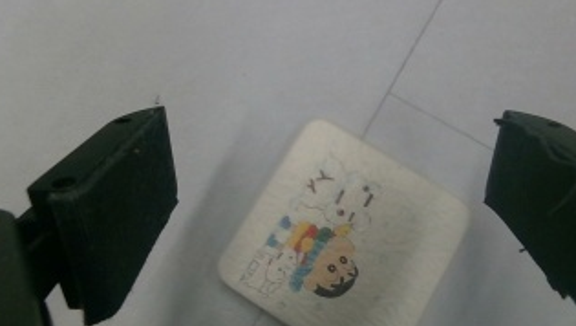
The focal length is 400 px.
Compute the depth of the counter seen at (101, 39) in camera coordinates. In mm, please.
136 millimeters
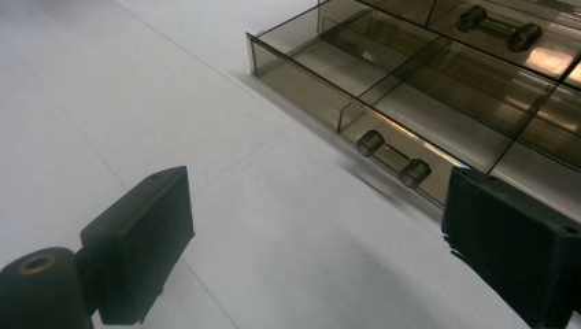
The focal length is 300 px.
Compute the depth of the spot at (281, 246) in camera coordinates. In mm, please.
133 millimeters
